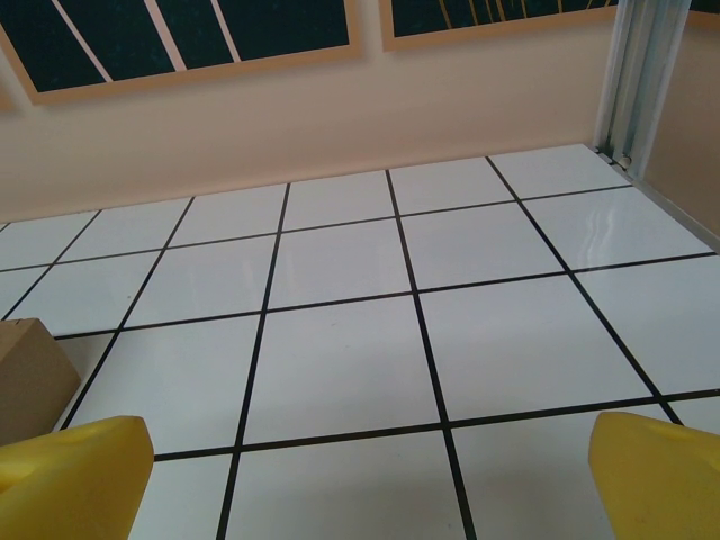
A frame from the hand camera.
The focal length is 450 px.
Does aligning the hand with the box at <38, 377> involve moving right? Nope.
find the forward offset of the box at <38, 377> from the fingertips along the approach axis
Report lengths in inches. Approx. 5 inches.
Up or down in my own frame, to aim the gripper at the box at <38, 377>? Down.
